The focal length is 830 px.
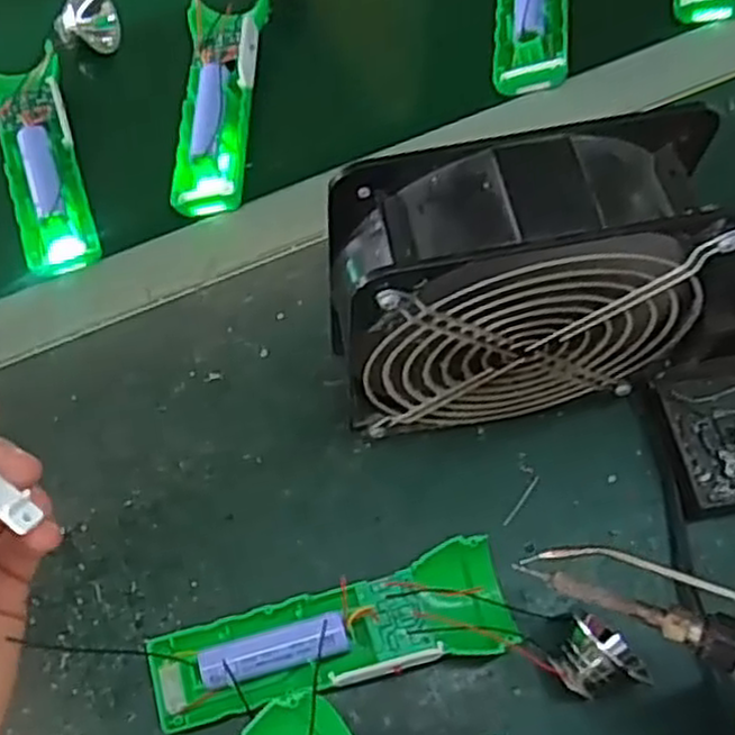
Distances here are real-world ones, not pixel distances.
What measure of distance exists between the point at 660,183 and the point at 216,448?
0.23m

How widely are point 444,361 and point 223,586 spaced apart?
0.15 metres

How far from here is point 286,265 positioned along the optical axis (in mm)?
458

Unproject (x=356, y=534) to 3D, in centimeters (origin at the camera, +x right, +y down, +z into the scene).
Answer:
(-0.6, 8.1, 39.9)

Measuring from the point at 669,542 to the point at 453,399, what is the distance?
0.12 meters

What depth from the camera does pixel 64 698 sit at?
0.36m

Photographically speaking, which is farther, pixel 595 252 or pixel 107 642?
pixel 107 642

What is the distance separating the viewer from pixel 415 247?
31.3 centimetres

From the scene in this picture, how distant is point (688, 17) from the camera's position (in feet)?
1.67

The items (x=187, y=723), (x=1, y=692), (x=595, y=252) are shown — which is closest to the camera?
(x=1, y=692)

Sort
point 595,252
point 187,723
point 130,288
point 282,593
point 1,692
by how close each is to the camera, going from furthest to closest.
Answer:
1. point 130,288
2. point 282,593
3. point 187,723
4. point 595,252
5. point 1,692

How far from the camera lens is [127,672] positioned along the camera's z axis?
0.37 meters

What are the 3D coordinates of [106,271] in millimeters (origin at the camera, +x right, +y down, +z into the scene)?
(-146, -53, 454)

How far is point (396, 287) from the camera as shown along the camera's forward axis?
0.30m

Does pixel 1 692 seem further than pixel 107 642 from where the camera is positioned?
No

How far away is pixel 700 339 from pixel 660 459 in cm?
6.1

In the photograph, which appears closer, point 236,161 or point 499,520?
point 499,520

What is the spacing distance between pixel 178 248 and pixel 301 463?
143 millimetres

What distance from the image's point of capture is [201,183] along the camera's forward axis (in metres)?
0.47

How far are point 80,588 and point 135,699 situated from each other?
60 mm

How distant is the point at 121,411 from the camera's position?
1.386ft

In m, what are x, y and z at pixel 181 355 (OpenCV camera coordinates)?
(-0.100, -0.006, 0.436)

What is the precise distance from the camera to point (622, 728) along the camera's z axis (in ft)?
1.19
